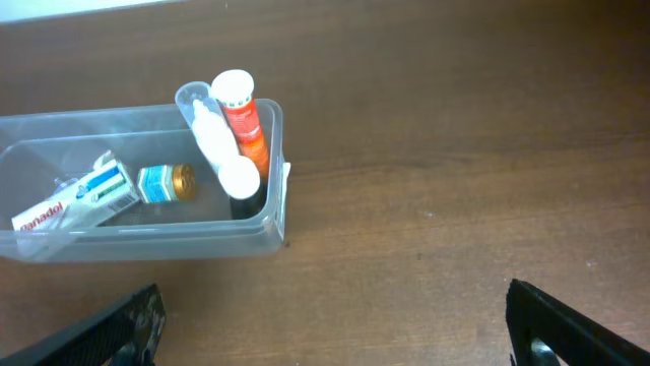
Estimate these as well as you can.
**Question:** how far away is the point at (x=141, y=133) from the point at (x=93, y=123)
Measure in millimetres. Just the number.
**Answer:** 46

**Question:** how far away is the point at (x=61, y=285) from the point at (x=340, y=63)
Measure in millimetres. Just the number.
**Answer:** 436

**Question:** how far away is the point at (x=508, y=23) from the point at (x=284, y=79)
Measure in millimetres. Just the number.
**Answer:** 351

**Question:** Is it the case that the point at (x=141, y=133) lies farther from the camera than the point at (x=508, y=23)? Write 1 for yes and 0 for no.
**Answer:** 0

